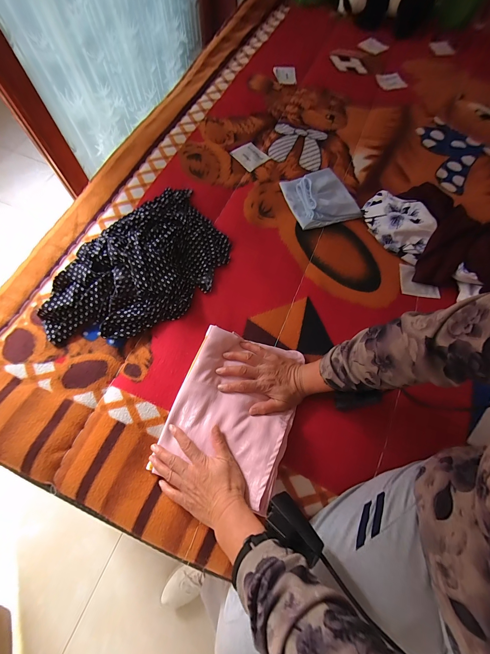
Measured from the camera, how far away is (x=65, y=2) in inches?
23.85

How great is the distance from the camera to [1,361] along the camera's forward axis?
446mm

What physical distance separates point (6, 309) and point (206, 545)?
1.774ft

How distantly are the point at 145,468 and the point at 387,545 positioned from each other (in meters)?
0.340

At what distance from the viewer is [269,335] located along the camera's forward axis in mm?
498

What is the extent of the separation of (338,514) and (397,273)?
0.464 meters

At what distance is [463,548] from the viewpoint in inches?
10.42

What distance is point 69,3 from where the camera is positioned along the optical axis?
2.010 feet

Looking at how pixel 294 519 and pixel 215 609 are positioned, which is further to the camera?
pixel 215 609

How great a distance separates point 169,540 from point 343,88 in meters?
1.217

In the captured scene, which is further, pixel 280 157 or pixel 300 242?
pixel 280 157

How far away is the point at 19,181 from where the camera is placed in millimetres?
1202

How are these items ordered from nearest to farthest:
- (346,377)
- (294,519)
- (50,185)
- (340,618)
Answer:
(340,618) < (294,519) < (346,377) < (50,185)

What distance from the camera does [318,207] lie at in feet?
1.876

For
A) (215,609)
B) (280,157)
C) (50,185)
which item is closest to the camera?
(215,609)

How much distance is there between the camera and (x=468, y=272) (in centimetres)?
49.1

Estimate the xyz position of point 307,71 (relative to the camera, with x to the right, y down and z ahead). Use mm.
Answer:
(202, -829, 847)

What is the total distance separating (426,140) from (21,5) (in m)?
0.997

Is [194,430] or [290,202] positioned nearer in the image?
[194,430]

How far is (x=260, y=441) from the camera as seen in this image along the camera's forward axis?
392mm

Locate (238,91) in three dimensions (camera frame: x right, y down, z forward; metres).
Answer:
(-0.019, -0.671, 0.745)

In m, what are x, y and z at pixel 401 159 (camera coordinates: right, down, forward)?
(0.406, -0.435, 0.679)

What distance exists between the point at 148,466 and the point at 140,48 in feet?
3.812
